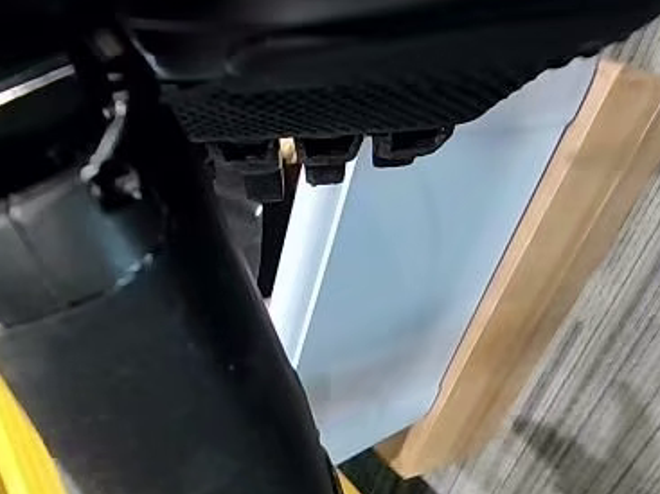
**Give me the direct distance from point (434, 198) to point (464, 266). Use centimeters. Tell me briefly.**
About 12cm.

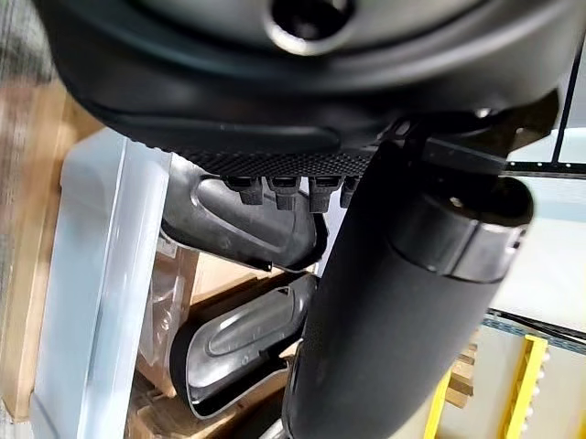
**Give me the direct distance from point (330, 384) to point (302, 230). Use centimeters. Tell me briefly.**
About 36cm.

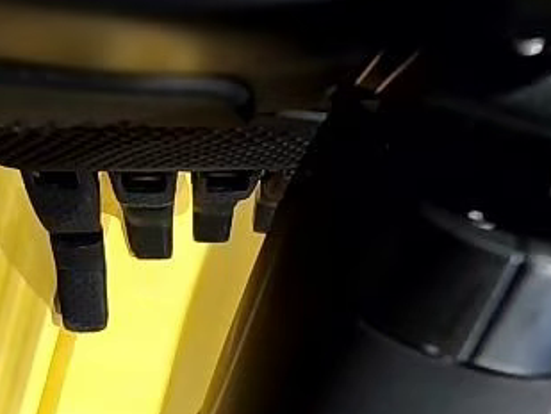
**Give me the direct distance from point (0, 225) to point (382, 347). Use centimeters. Tell me briefly.**
About 14cm.

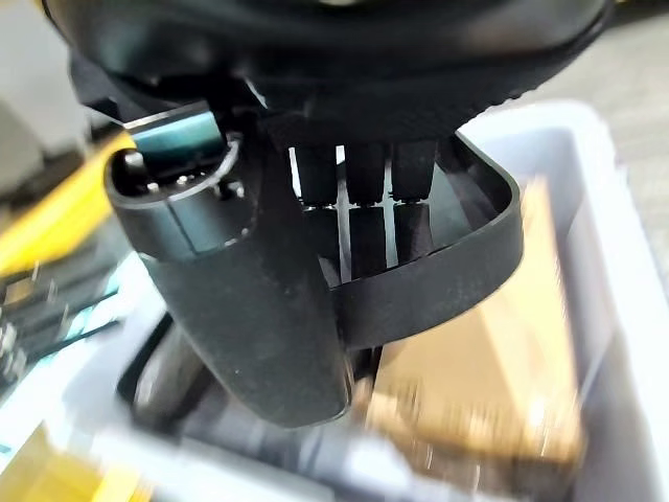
**Give me the direct distance from point (302, 274) to point (235, 370). Use centimeters. Tell me briefly.**
About 3cm.

